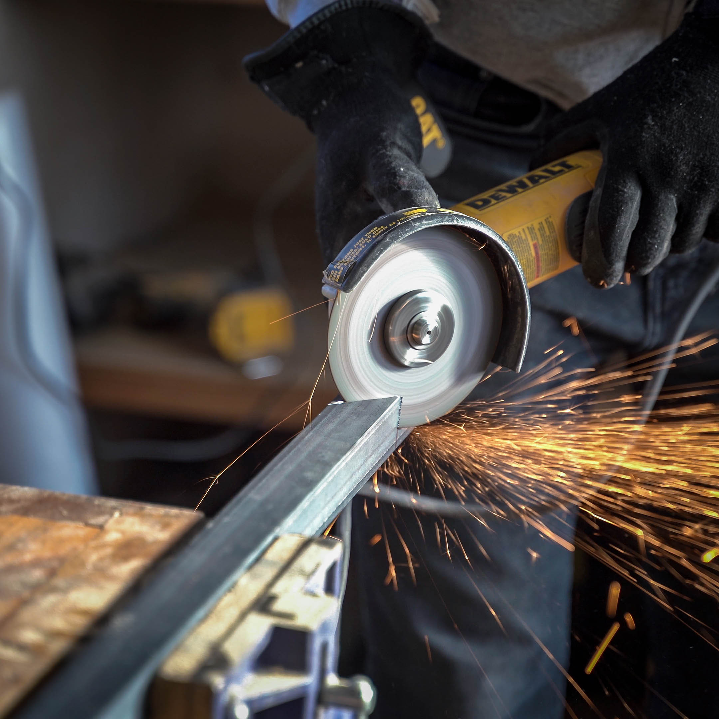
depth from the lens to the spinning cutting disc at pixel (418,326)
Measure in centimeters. 64.7
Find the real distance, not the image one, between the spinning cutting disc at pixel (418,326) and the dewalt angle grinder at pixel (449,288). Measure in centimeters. 3.9
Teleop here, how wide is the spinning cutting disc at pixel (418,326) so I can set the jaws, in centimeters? 12.0
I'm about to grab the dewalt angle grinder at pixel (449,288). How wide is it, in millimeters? 130
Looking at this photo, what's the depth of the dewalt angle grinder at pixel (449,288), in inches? 26.3
